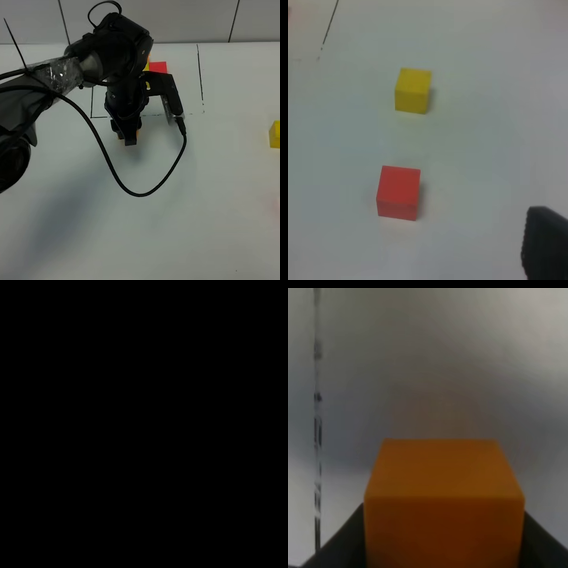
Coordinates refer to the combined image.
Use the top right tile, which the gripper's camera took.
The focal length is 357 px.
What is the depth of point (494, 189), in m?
0.392
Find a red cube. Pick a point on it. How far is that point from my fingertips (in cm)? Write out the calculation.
Where the fingertips would meet: pixel (390, 231), depth ~ 12.0 cm
Red cube: pixel (399, 192), depth ~ 35.6 cm
Forward = object depth - fingertip depth = 35.6 - 12.0 = 23.6 cm
Right of the fingertips ~ 1.8 cm
Down from the fingertips ~ 2.2 cm
Total distance = sqrt(forward**2 + right**2 + down**2) = sqrt(23.6**2 + 1.8**2 + 2.2**2) = 23.8 cm
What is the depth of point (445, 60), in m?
0.529
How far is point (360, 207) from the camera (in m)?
0.387
